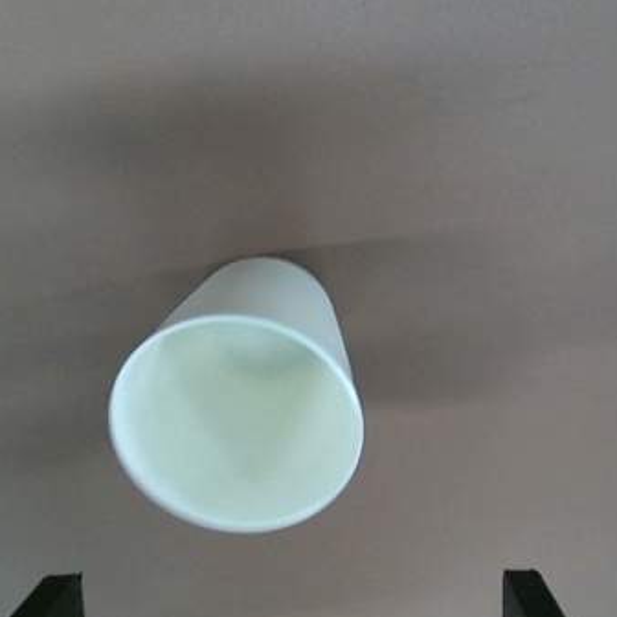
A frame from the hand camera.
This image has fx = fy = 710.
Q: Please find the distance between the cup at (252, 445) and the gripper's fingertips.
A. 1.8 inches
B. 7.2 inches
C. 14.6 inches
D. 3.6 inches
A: D
